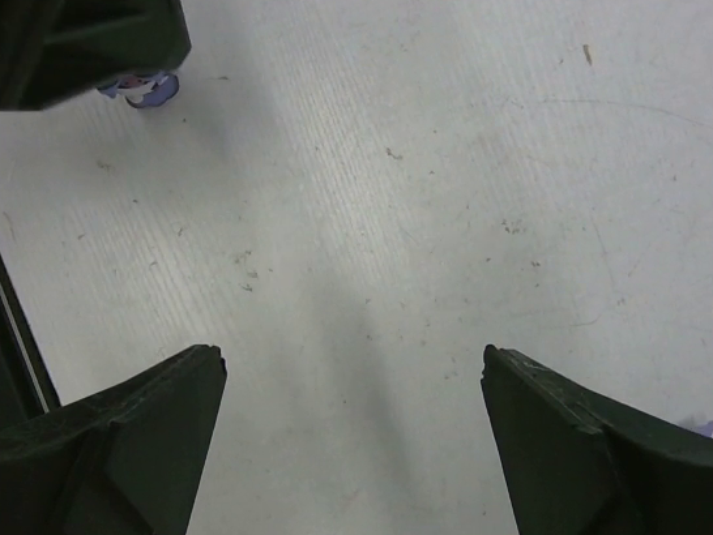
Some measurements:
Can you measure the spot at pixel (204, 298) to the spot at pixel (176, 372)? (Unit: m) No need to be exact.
0.16
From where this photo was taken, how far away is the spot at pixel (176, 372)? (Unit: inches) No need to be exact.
5
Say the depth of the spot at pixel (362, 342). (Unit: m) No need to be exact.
0.29
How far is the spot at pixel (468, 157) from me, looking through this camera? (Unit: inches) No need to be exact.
11
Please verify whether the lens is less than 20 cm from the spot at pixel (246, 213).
No
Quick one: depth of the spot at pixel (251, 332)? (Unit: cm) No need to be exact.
28
